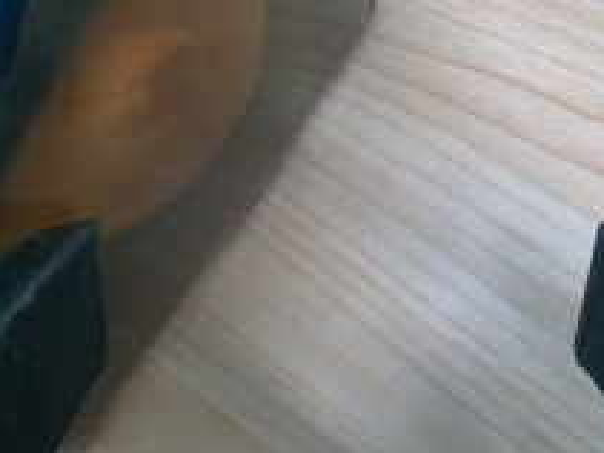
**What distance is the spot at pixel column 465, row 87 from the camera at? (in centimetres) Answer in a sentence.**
In this image, the depth of the spot at pixel column 465, row 87 is roughly 17.3 cm.

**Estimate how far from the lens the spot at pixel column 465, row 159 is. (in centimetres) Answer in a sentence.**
The distance between the camera and the spot at pixel column 465, row 159 comes out to 16.1 cm.

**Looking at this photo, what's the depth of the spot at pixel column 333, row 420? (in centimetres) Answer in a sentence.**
As far as I can tell, the spot at pixel column 333, row 420 is 13.2 cm from the camera.

